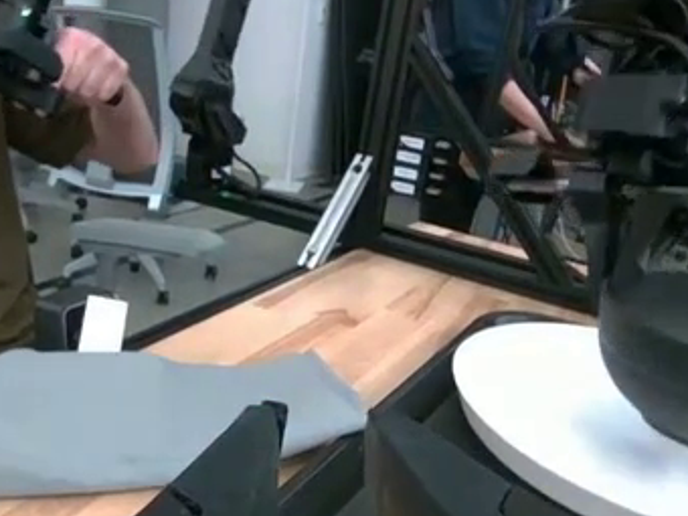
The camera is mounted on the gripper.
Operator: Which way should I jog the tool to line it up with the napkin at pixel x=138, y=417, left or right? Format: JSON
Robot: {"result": "left"}
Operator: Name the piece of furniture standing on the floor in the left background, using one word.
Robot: chair
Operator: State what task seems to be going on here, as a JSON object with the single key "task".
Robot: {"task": "setting or clearing a table with robot arms"}
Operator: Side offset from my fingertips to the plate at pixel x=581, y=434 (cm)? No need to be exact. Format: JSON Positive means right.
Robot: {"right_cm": 19}
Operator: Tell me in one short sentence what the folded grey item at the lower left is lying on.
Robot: The folded grey cloth is lying on the wooden tabletop.
